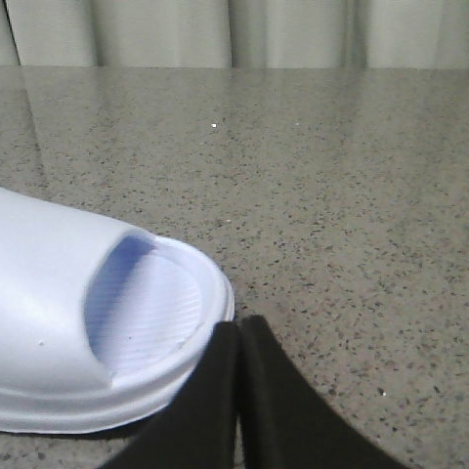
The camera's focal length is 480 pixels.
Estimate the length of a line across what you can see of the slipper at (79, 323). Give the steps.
Physical size ≈ 8.7 cm
Endpoints: (79, 210), (79, 432)
Apparent size = 432 − 210 = 222 px
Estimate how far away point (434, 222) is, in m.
0.28
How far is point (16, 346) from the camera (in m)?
0.15
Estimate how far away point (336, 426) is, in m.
0.07
